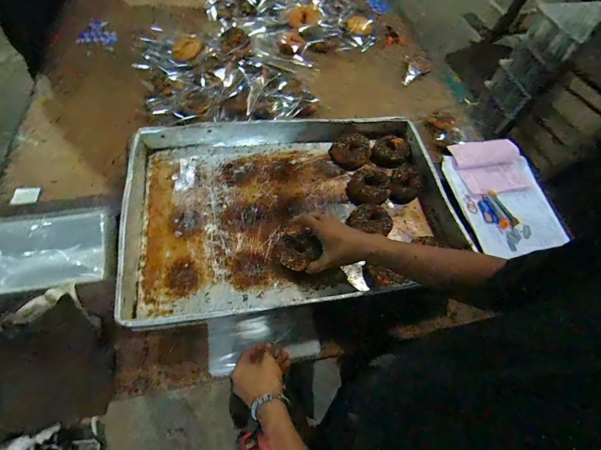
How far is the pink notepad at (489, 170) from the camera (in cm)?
74.1
